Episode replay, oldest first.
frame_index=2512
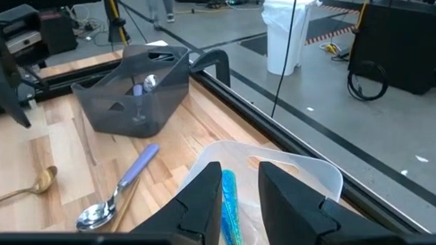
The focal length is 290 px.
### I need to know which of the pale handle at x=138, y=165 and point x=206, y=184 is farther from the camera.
pale handle at x=138, y=165

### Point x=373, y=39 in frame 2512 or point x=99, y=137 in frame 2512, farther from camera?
point x=373, y=39 in frame 2512

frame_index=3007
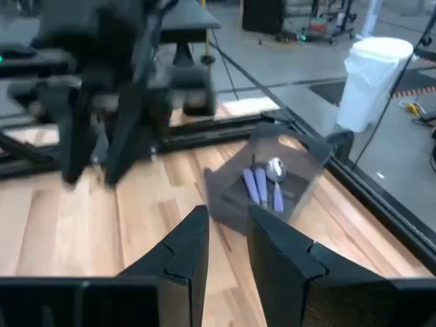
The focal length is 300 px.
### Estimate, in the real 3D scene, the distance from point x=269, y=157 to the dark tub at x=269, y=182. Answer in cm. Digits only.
5.8

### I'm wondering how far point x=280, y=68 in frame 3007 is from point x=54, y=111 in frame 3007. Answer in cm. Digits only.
336.2

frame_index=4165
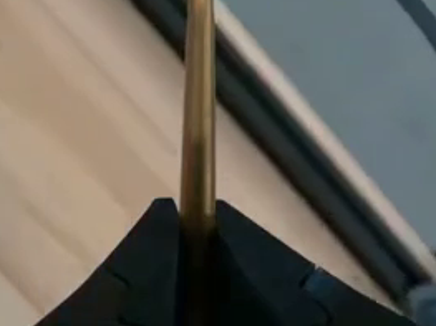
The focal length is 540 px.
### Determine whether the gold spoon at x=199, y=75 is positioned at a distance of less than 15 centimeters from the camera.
Yes

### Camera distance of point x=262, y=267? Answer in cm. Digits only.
7.9

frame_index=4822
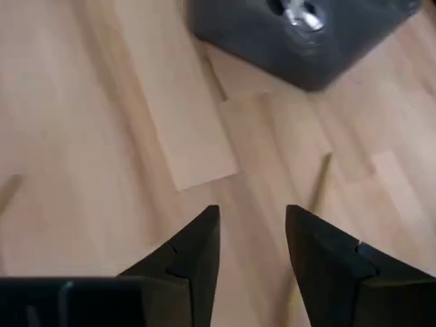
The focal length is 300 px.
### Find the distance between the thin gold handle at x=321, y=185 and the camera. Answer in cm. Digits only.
19.4

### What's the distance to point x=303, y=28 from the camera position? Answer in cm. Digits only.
17.5

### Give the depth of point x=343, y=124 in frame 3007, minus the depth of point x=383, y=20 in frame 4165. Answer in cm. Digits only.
88.5

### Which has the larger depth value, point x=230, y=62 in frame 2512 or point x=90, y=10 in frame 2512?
point x=90, y=10 in frame 2512

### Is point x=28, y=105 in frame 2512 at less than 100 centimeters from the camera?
Yes

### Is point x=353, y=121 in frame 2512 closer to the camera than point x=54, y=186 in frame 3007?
No

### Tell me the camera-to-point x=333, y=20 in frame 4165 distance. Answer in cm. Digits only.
139.7

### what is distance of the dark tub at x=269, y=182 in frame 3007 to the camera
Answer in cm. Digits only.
52.4

